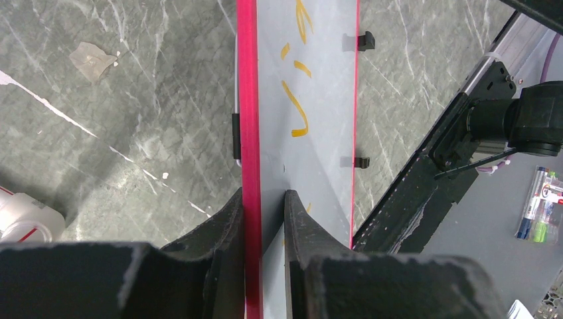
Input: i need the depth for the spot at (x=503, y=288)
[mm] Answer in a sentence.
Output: The camera is separated from the spot at (x=503, y=288) by 553 millimeters.
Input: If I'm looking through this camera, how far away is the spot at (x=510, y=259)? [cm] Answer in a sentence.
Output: From the viewpoint of this photo, the spot at (x=510, y=259) is 54.9 centimeters away.
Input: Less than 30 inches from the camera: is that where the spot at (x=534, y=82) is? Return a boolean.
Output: True
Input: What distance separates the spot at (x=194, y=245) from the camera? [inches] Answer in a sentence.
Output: The spot at (x=194, y=245) has a depth from the camera of 3.0 inches.
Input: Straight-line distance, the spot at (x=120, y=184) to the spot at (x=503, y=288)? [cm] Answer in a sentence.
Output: The segment joining the spot at (x=120, y=184) and the spot at (x=503, y=288) has a length of 69.2 centimeters.
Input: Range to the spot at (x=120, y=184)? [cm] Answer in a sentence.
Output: In camera coordinates, the spot at (x=120, y=184) has a depth of 29.5 centimeters.
